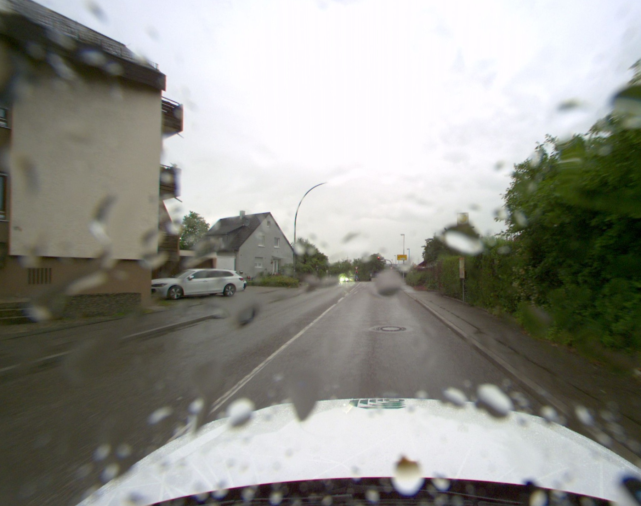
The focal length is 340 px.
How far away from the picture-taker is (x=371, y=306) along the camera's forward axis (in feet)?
48.1

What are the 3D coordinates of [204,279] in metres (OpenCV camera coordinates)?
(-5.63, 1.38, 18.32)

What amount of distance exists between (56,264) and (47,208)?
1733mm

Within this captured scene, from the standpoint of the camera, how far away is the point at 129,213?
1371 centimetres

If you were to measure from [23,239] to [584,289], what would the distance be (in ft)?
48.1

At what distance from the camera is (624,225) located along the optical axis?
4233mm

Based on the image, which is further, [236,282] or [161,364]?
[236,282]

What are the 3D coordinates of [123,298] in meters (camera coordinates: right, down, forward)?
(-6.05, 1.44, 11.85)

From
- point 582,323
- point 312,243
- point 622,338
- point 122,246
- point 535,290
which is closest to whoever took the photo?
point 622,338

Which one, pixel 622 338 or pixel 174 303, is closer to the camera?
pixel 622 338

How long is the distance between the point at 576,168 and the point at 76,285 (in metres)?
14.4

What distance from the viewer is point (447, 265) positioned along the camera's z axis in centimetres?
1624

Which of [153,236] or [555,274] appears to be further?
[153,236]

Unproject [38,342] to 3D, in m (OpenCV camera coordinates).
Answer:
(-5.64, 1.83, 7.88)

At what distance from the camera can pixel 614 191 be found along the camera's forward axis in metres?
4.17

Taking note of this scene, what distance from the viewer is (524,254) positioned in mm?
7444

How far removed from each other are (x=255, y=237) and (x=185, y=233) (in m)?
27.2

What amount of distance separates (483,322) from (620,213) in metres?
4.73

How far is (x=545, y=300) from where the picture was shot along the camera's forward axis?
690 cm

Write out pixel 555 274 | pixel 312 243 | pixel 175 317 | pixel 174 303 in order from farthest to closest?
pixel 312 243 → pixel 174 303 → pixel 175 317 → pixel 555 274

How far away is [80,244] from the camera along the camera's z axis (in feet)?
41.6

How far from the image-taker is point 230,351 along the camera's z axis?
692cm

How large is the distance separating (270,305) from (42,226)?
8.22 m
